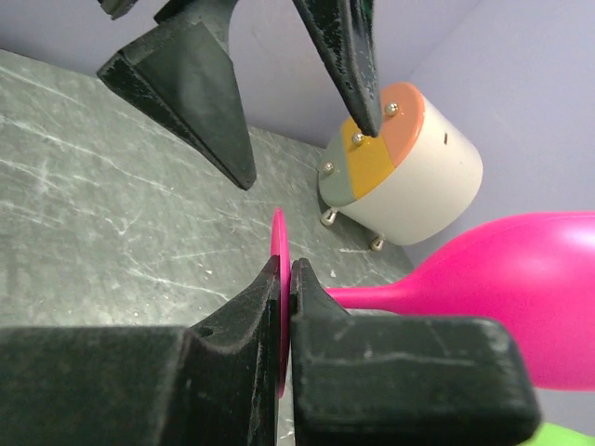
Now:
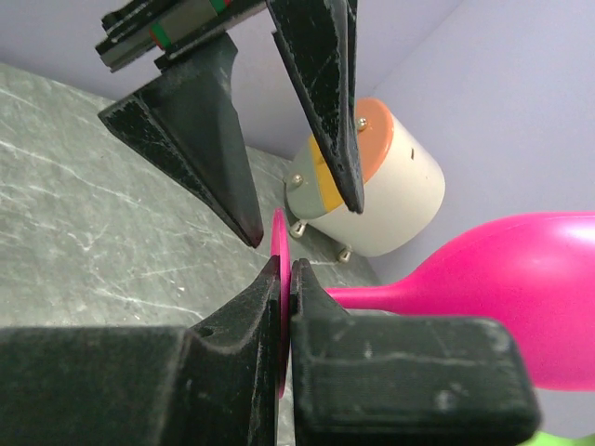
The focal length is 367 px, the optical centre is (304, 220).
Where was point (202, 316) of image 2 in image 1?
[227, 298]
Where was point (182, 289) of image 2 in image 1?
[210, 272]
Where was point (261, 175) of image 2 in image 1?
[294, 163]
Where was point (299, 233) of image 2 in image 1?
[330, 221]
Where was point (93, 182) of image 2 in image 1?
[130, 172]
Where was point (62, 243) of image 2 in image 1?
[100, 227]
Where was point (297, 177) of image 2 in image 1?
[329, 164]
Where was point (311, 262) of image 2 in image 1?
[342, 251]
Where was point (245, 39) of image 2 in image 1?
[275, 29]
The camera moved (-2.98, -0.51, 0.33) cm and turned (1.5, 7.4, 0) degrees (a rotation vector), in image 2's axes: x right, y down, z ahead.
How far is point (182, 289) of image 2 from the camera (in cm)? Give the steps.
In image 1: (210, 272)
Lens distortion: small
Without the rotation = (210, 272) rotated by (-1.5, -7.4, 0) degrees = (157, 284)
Shift in x = 157 - 182 = -25 px
Pixels from centre = 157 - 304 = -147 px
Depth = (focal length * move right - pixels from centre * move ahead) / shift = (367 * (-2.98) - (-147) * 0.33) / (-25) = (-1093.66 - (-48.51)) / (-25) = -1045.15 / (-25) = 41.8 cm
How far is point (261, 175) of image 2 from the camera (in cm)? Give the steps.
In image 1: (294, 163)
Lens distortion: small
Without the rotation = (294, 163) rotated by (-1.5, -7.4, 0) degrees = (246, 172)
Shift in x = 246 - 261 = -15 px
Pixels from centre = 246 - 304 = -58 px
Depth = (focal length * move right - pixels from centre * move ahead) / shift = (367 * (-2.98) - (-58) * 0.33) / (-15) = (-1093.66 - (-19.14)) / (-15) = -1074.52 / (-15) = 71.6 cm
